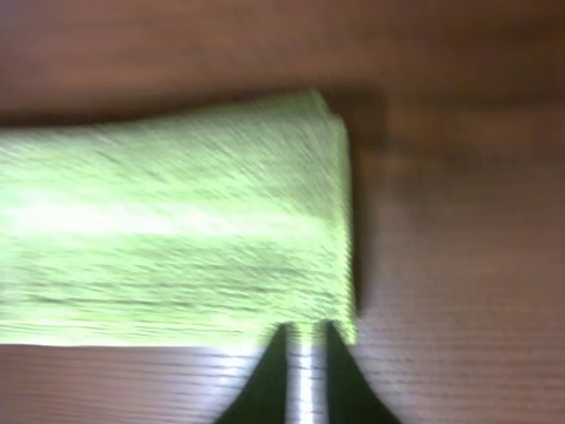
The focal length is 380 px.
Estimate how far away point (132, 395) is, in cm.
20.1
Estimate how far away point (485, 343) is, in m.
0.16
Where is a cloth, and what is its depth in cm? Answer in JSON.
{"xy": [152, 231], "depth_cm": 18.7}
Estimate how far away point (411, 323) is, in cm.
16.7
